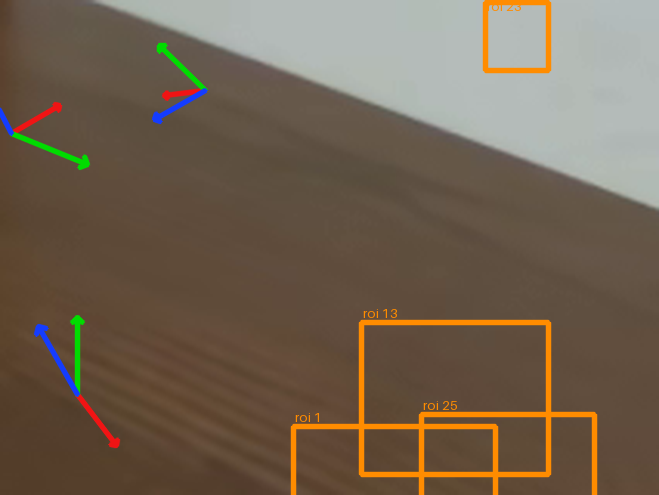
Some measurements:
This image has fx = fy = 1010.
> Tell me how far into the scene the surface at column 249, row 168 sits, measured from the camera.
56 centimeters.
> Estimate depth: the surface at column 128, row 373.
40 centimeters.
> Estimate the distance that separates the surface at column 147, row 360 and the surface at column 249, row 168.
18 centimeters.
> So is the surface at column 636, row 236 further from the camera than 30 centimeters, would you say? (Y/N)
Y.
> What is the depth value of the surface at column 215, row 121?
61 centimeters.
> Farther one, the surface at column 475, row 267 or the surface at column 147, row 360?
The surface at column 475, row 267.
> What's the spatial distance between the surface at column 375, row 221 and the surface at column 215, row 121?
13 centimeters.
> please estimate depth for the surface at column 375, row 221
53 centimeters.
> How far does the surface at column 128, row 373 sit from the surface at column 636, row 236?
31 centimeters.
